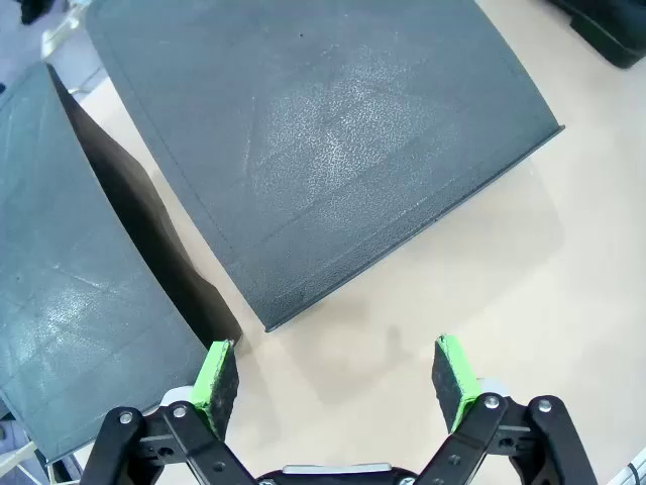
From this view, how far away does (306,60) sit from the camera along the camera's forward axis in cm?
18.2

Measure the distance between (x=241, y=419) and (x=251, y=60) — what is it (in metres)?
0.242

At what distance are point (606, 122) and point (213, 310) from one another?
360mm

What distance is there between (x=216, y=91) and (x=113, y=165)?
4.06 inches

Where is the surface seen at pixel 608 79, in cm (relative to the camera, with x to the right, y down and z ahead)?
(25.8, -16.6, 23.4)

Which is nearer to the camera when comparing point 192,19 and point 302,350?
point 192,19

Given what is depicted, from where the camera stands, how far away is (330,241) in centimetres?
19.0

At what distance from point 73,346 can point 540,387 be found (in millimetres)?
323

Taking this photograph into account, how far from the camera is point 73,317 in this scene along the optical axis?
18.7 cm

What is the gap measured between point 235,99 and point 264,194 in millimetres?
57

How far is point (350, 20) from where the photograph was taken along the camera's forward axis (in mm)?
179

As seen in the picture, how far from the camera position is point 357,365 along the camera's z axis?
0.241m

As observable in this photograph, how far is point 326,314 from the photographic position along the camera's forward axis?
0.247 meters

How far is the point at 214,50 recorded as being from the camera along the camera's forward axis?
17.9 centimetres

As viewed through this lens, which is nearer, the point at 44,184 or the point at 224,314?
the point at 44,184

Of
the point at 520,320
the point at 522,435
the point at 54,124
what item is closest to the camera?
the point at 522,435

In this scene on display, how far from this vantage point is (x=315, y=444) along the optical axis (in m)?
0.239

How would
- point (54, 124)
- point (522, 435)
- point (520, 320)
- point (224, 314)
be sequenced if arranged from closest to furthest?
point (522, 435) < point (54, 124) < point (520, 320) < point (224, 314)

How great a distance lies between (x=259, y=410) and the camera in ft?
0.808

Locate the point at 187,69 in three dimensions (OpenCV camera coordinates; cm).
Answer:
(-8.2, -10.9, 18.0)

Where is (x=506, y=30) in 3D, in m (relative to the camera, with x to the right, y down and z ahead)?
(0.157, -0.201, 0.250)

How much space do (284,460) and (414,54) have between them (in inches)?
11.25

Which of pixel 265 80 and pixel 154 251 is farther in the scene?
pixel 154 251
